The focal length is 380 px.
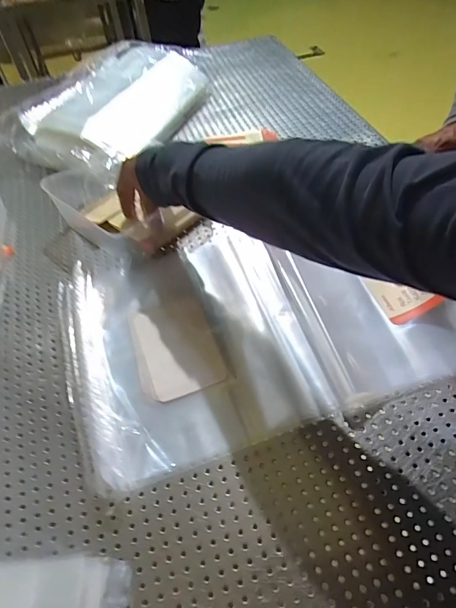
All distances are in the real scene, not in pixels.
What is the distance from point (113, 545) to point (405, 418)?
0.32 meters

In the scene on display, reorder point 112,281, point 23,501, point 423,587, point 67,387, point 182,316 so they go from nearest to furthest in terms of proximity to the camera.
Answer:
1. point 423,587
2. point 23,501
3. point 67,387
4. point 182,316
5. point 112,281

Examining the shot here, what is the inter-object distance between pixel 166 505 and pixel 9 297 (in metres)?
0.36

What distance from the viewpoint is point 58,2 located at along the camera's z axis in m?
1.43

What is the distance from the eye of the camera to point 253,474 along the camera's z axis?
1.202 feet

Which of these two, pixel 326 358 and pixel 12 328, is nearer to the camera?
pixel 326 358

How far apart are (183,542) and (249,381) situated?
181 mm

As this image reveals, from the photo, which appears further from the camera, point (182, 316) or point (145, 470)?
point (182, 316)

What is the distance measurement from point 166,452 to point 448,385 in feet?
1.05

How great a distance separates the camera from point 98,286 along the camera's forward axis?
1.763 ft

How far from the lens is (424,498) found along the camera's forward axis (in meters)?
0.34

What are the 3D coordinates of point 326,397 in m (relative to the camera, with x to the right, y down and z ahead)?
(0.111, 0.107, 0.412)

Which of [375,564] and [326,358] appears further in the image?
[326,358]

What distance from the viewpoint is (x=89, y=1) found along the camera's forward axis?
1.45m

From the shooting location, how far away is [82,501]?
35.7cm

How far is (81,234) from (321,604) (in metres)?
0.57

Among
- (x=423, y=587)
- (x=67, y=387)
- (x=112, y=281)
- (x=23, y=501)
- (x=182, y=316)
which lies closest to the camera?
(x=423, y=587)

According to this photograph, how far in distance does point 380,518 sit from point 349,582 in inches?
2.52

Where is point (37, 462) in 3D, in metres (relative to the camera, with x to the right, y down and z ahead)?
(-0.200, 0.168, 0.384)

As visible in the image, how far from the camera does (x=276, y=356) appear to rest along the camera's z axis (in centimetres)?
45.5

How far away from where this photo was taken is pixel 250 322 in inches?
19.23

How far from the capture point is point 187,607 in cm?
29.7

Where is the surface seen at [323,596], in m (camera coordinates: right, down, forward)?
(0.082, 0.253, 0.294)
